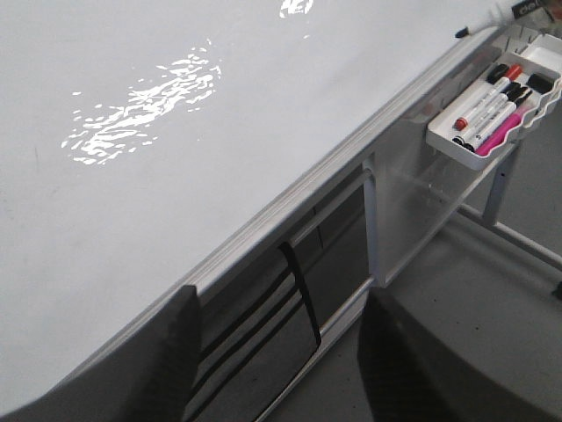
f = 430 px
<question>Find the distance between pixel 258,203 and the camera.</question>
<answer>around 34.7 centimetres</answer>
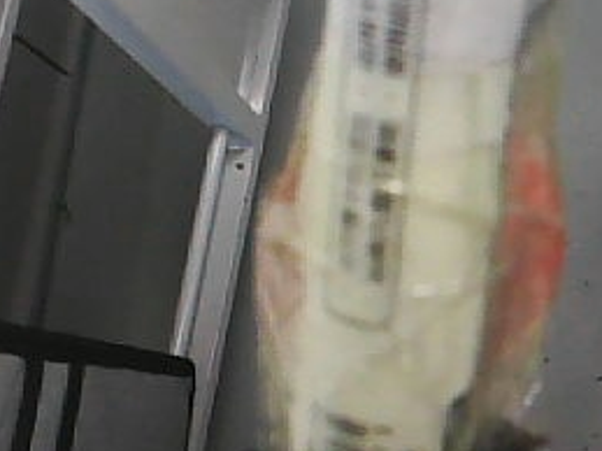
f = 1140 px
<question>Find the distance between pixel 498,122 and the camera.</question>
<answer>around 8.6 centimetres</answer>
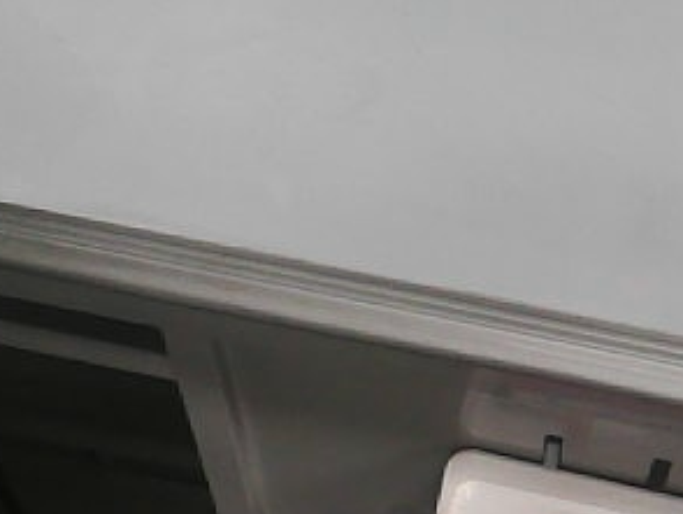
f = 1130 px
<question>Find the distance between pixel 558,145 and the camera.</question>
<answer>around 29.9 centimetres</answer>
